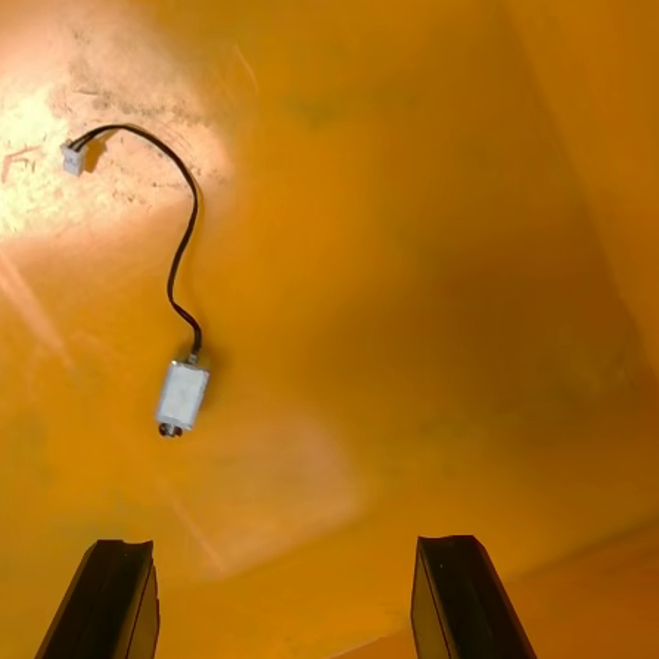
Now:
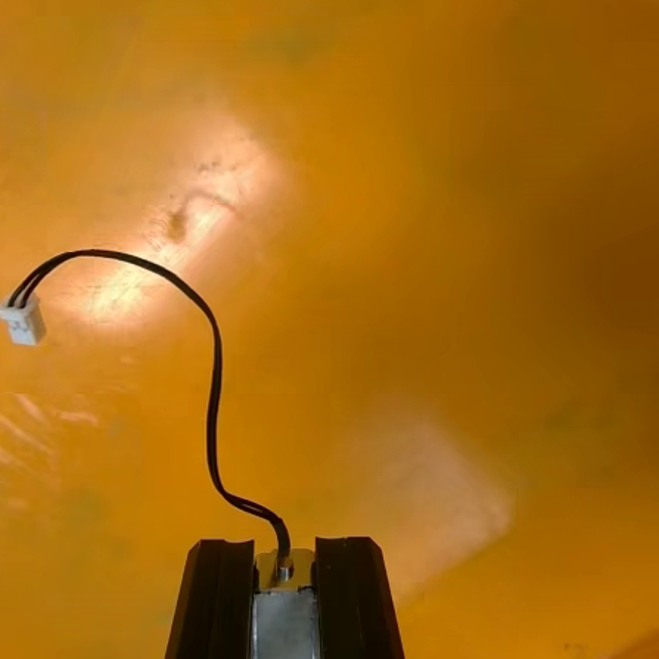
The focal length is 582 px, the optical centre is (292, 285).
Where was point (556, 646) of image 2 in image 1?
[382, 608]
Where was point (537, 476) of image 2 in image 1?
[400, 478]
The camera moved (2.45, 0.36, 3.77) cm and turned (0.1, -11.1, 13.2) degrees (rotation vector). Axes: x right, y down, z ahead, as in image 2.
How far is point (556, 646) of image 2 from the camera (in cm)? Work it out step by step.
Match in image 1: (382, 608)
Lens distortion: small
With the camera's turn undone = (382, 608) rotated by (-0.1, 11.1, -13.2) degrees = (580, 586)
Parallax in y = 586 − 646 = -60 px
Pixels from centre = 586 − 285 = 301 px
Depth = (focal length × move down − pixels from centre × move ahead) ÷ parallax = (582 × 0.36 − 301 × 3.77) ÷ (-60) = (209.52 − 1134.77) ÷ (-60) = -925.25 ÷ (-60) = 15.4 cm
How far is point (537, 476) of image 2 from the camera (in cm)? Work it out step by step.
Match in image 1: (400, 478)
Lens distortion: small
With the camera's turn undone = (400, 478) rotated by (-0.1, 11.1, -13.2) degrees = (567, 447)
Parallax in x = 567 − 537 = 30 px
Pixels from centre = 567 − 292 = 275 px
Depth = (focal length × move right − pixels from centre × move ahead) ÷ parallax = (582 × 2.45 − 275 × 3.77) ÷ 30 = (1425.9 − 1036.75) ÷ 30 = 389.15 ÷ 30 = 13.0 cm
